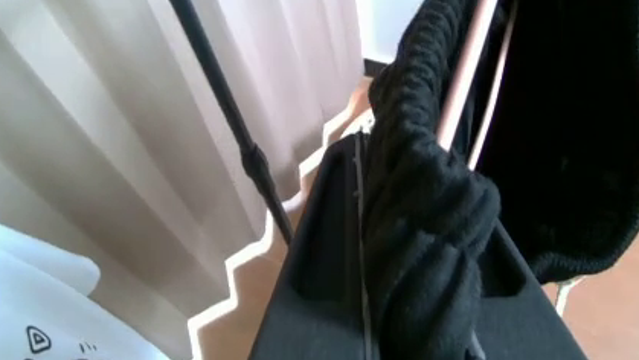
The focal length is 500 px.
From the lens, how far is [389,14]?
1730 millimetres

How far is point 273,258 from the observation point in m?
1.604

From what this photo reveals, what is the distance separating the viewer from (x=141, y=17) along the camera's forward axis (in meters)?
0.904

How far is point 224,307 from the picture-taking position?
1.550 metres

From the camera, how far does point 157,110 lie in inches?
40.58

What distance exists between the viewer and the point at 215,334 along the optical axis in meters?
1.506

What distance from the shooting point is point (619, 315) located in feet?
4.494

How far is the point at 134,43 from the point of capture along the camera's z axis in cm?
91.6

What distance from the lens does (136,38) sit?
91.5cm
